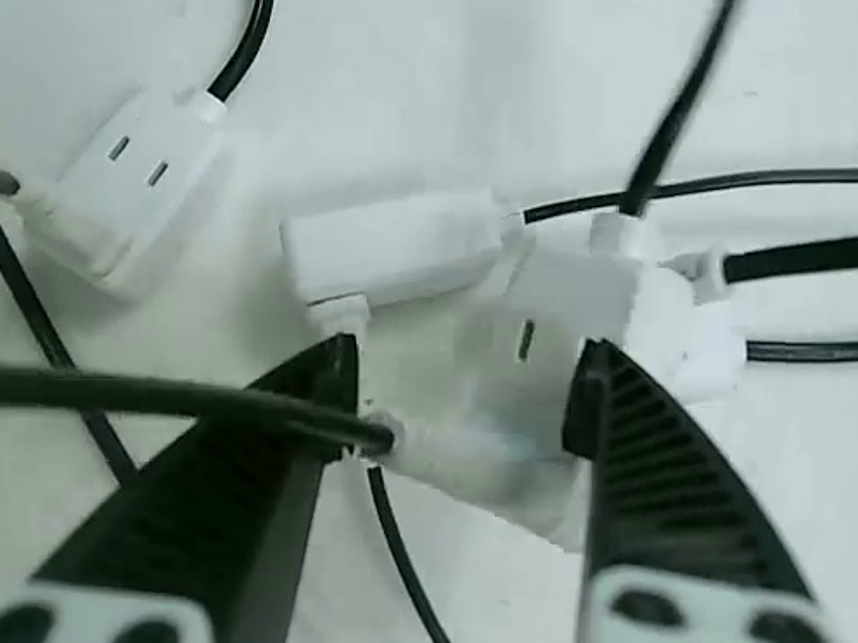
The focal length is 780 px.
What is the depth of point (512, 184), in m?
0.211
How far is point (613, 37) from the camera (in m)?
0.218
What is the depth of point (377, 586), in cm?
18.9
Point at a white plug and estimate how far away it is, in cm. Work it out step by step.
Location: (118, 215)
Edges: (59, 262), (216, 129)
Size in the image = sqrt((216 - 59)**2 + (262 - 129)**2) = 206 px
Real size ~ 5.1 cm
Distance = focal length * real size / size in the image = 780 * 5.1 / 206 = 19.3 cm
